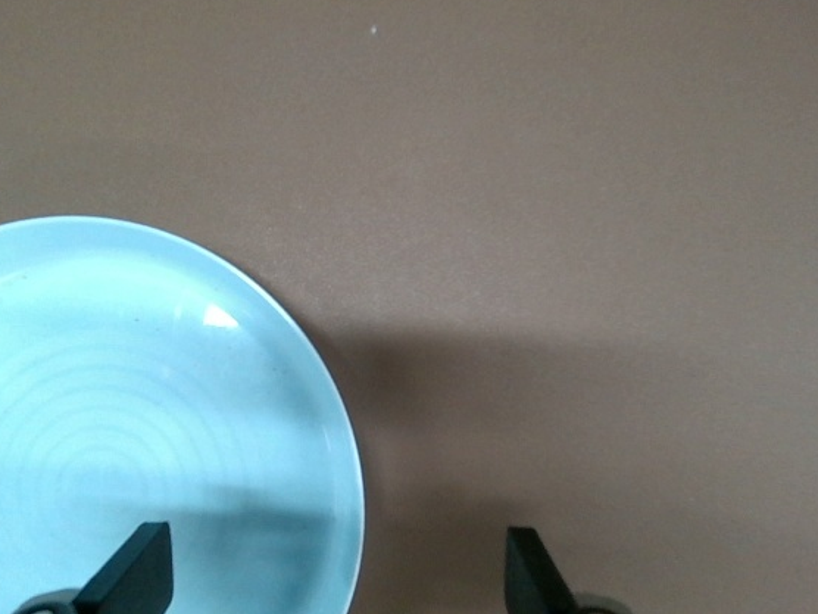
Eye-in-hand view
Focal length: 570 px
Give the two-axis move, ignoring depth, that centers the gripper on the plate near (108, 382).
Answer:
83 mm to the left, 39 mm up
Please estimate how far the plate lies ahead of the gripper tips along its pointing axis.
Answer:
38 mm
